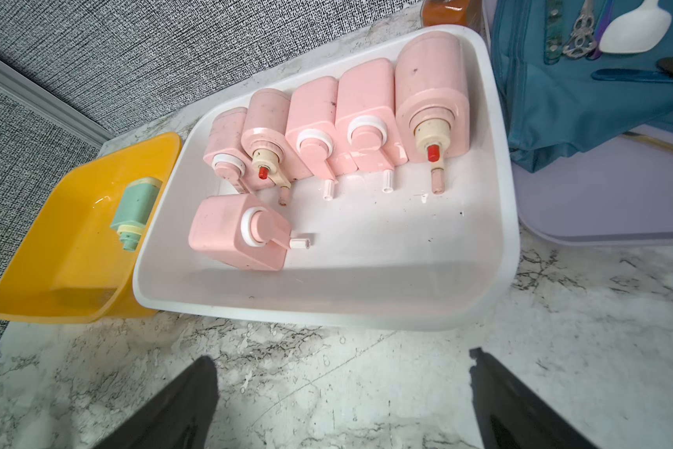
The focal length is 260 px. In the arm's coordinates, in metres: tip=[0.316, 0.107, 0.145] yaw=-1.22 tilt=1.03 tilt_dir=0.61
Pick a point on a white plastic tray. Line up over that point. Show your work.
White plastic tray: at (410, 259)
Spot straight below the gripper: (412, 380)
Gap right in the image: about 0.010 m
Gap up in the image: about 0.089 m
Image right, in the arm's axes = (cos(yaw), sin(yaw)) = (cos(-1.22), sin(-1.22)) = (0.344, -0.939)
Image up, in the arm's axes = (-sin(yaw), cos(yaw)) = (0.939, 0.344)
Move = gap right * image right + gap up * image up = 0.010 * (0.344, -0.939) + 0.089 * (0.939, 0.344) = (0.087, 0.021) m
New position = tip + move = (0.316, 0.107) + (0.087, 0.021) = (0.403, 0.128) m
Length of the move = sqrt(0.087^2 + 0.021^2) = 0.089 m
Lined up before the move (within 0.02 m)? 0.089 >= 0.02, so no
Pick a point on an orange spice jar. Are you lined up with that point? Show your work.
Orange spice jar: at (439, 14)
Spot straight below the gripper: (412, 380)
Gap right in the image: about 0.074 m
Gap up in the image: about 0.264 m
Image right, in the arm's axes = (cos(yaw), sin(yaw)) = (cos(-1.22), sin(-1.22)) = (0.344, -0.939)
Image up, in the arm's axes = (-sin(yaw), cos(yaw)) = (0.939, 0.344)
Move = gap right * image right + gap up * image up = 0.074 * (0.344, -0.939) + 0.264 * (0.939, 0.344) = (0.273, 0.021) m
New position = tip + move = (0.316, 0.107) + (0.273, 0.021) = (0.589, 0.128) m
Length of the move = sqrt(0.273^2 + 0.021^2) = 0.274 m
Lined up (within 0.02 m)? 0.274 >= 0.02, so no
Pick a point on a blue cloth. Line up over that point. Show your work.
Blue cloth: at (564, 110)
Spot straight below the gripper: (412, 380)
Gap right in the image: about 0.144 m
Gap up in the image: about 0.166 m
Image right, in the arm's axes = (cos(yaw), sin(yaw)) = (cos(-1.22), sin(-1.22)) = (0.344, -0.939)
Image up, in the arm's axes = (-sin(yaw), cos(yaw)) = (0.939, 0.344)
Move = gap right * image right + gap up * image up = 0.144 * (0.344, -0.939) + 0.166 * (0.939, 0.344) = (0.205, -0.078) m
New position = tip + move = (0.316, 0.107) + (0.205, -0.078) = (0.521, 0.029) m
Length of the move = sqrt(0.205^2 + (-0.078)^2) = 0.219 m
Lined up before the move (within 0.02 m)? 0.219 >= 0.02, so no
